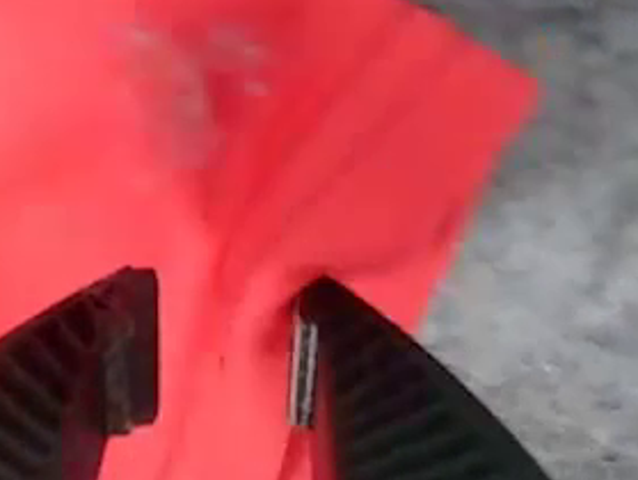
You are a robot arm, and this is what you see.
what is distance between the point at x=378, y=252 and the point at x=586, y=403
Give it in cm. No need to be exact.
5cm
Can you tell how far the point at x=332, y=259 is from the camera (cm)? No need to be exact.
13cm
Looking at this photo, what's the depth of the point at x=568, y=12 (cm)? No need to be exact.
13cm
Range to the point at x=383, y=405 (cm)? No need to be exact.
11cm
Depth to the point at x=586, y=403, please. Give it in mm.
165mm
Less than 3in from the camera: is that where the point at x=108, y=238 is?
no
